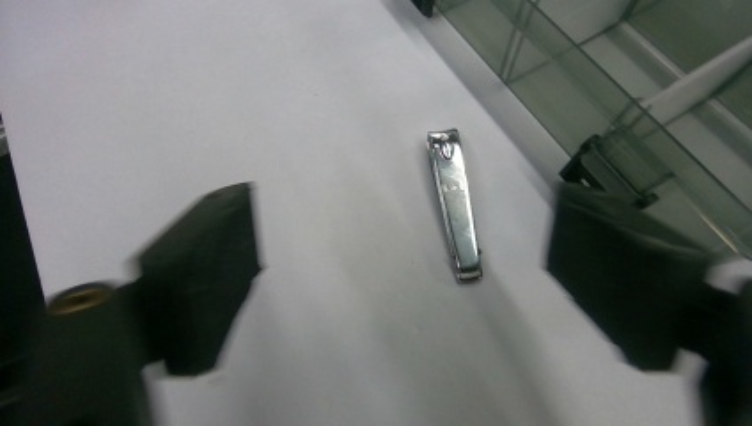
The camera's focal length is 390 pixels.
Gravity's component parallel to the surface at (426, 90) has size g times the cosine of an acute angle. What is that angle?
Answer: 90 degrees
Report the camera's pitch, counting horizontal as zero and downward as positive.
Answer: 69 degrees
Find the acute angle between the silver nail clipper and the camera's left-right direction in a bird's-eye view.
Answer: 81 degrees
